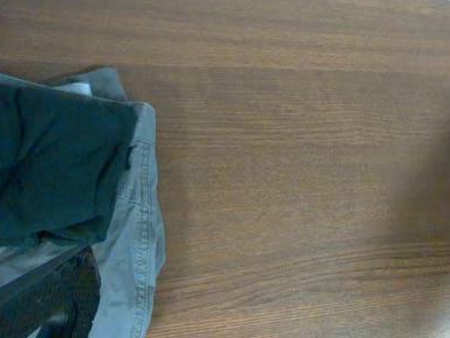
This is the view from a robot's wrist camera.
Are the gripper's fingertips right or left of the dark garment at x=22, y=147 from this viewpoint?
Right.
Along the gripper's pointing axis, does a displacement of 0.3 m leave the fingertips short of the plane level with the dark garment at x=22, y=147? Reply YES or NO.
NO.
